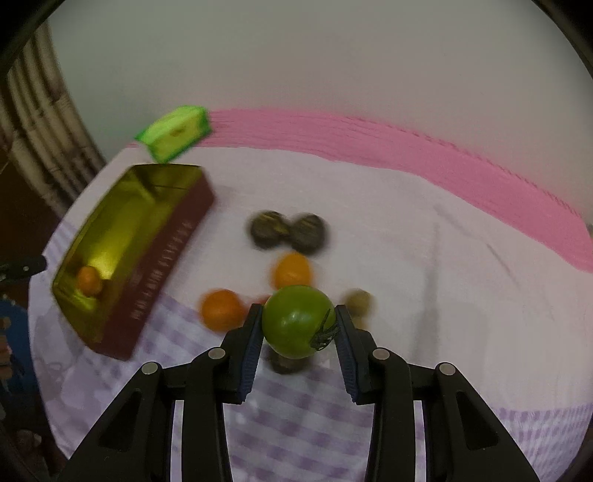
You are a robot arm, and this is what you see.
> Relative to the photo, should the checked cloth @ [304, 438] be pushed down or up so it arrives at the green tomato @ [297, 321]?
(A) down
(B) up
B
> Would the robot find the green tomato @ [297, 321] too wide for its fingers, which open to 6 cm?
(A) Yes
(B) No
B
